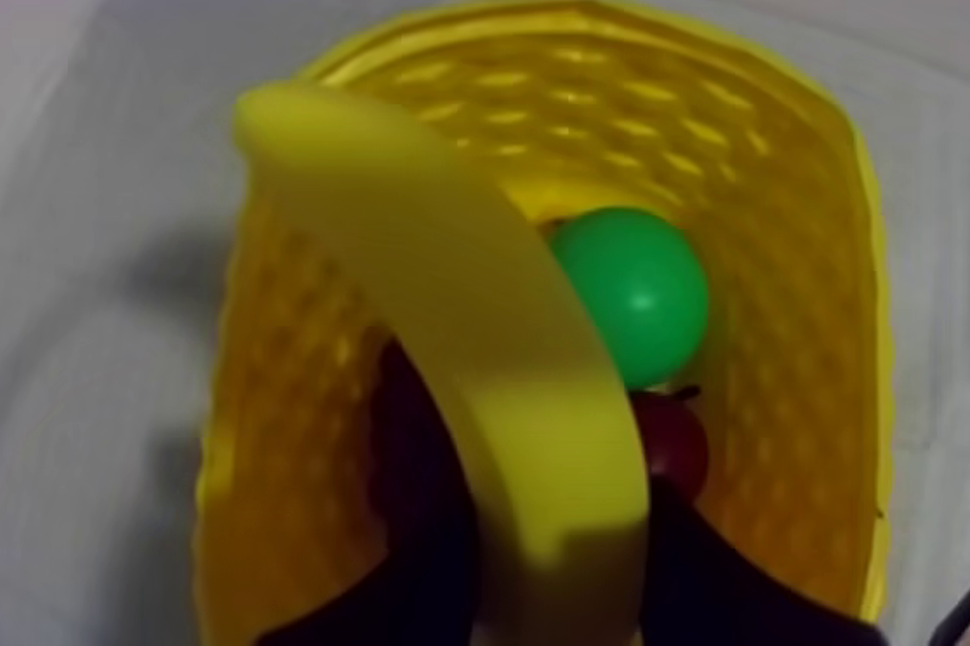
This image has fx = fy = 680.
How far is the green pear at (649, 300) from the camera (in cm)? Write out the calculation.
Real span ≈ 7.0 cm
Opposite edges: (600, 209), (684, 363)
Span in the image = √((684 - 600)² + (363 - 209)²) = 175 px
Distance = focal length · real span / span in the image = 680 · 7.0 / 175 = 27.2 cm
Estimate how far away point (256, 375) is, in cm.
18.3
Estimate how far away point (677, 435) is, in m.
0.25
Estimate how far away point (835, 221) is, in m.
0.22
